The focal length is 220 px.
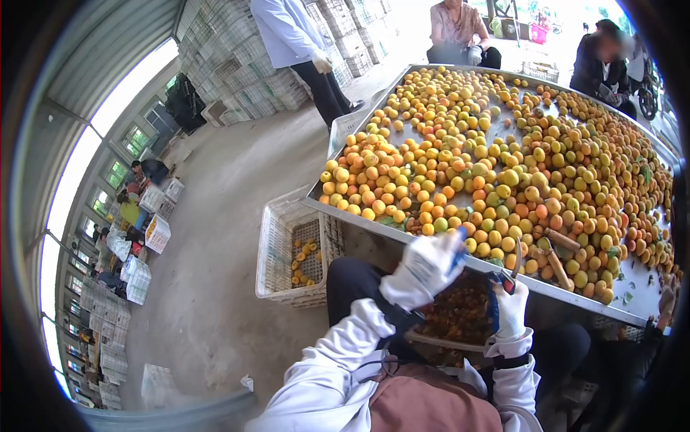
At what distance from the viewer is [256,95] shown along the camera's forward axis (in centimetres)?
212.9

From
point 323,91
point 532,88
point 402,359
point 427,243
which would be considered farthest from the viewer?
point 323,91

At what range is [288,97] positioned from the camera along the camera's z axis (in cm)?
205.1

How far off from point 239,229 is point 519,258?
1.675 meters

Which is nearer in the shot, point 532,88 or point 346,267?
point 346,267

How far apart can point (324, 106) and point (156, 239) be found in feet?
7.774

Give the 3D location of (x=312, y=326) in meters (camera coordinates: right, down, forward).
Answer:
(-0.191, 0.511, 0.913)

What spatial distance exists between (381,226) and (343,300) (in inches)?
8.80

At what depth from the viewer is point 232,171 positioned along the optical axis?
2.024 m

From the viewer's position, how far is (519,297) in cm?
28.0

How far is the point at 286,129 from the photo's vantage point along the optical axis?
80.66 inches

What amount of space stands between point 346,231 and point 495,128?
83.9 centimetres

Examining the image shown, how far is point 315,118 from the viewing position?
1.919 m

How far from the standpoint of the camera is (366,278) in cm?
47.7

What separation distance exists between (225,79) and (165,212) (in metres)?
1.933

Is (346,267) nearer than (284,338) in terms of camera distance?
Yes

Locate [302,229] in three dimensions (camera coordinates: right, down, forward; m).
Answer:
(-0.294, 0.078, 1.248)

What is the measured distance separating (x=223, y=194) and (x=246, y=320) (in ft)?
4.194

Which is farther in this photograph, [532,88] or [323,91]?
[323,91]

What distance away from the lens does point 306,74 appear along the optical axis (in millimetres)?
1167

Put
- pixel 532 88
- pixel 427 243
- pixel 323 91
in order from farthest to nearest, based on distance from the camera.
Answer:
pixel 323 91 > pixel 532 88 > pixel 427 243

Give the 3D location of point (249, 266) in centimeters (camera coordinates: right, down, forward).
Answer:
(-68.6, 33.5, 130.3)

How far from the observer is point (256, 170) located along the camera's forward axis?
73.26 inches
